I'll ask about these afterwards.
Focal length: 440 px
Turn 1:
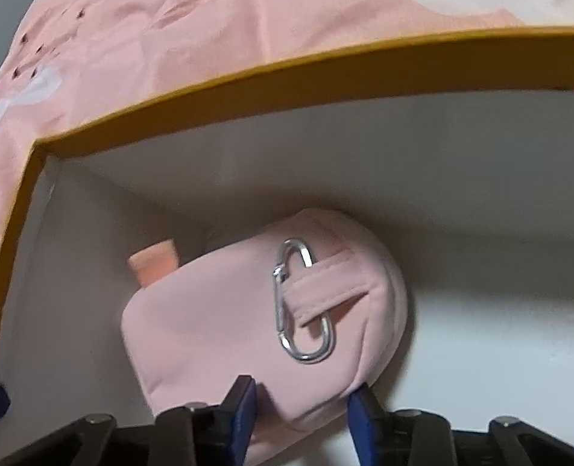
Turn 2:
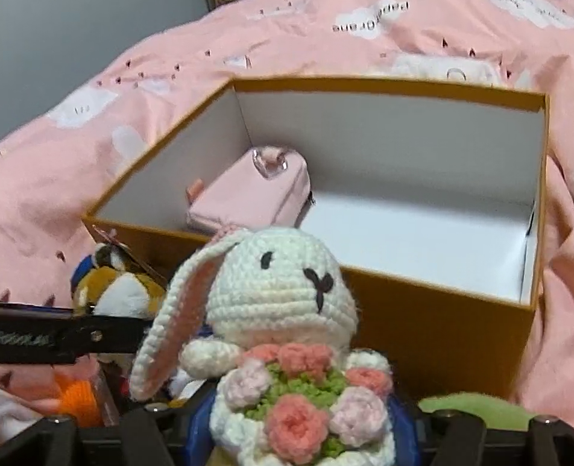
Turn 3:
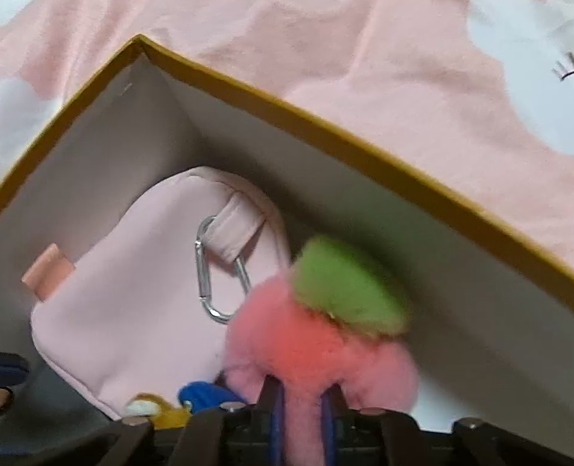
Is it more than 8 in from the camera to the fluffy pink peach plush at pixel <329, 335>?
Nope
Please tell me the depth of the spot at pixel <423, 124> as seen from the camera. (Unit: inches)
Looks like 9 in.
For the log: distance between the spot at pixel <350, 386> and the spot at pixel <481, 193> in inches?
My estimate is 5 in.
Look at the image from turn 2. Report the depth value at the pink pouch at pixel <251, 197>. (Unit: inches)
Somewhere near 16 in.
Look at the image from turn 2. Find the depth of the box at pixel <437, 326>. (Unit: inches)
Depth: 8 in.
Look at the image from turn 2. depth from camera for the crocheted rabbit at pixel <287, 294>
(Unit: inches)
Close to 5 in.
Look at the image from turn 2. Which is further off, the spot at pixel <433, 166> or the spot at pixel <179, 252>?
The more distant is the spot at pixel <433, 166>.
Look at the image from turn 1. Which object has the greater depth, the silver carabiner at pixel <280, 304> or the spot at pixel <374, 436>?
The silver carabiner at pixel <280, 304> is farther.
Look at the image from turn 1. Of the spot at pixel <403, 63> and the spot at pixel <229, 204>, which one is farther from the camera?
The spot at pixel <229, 204>, by depth.
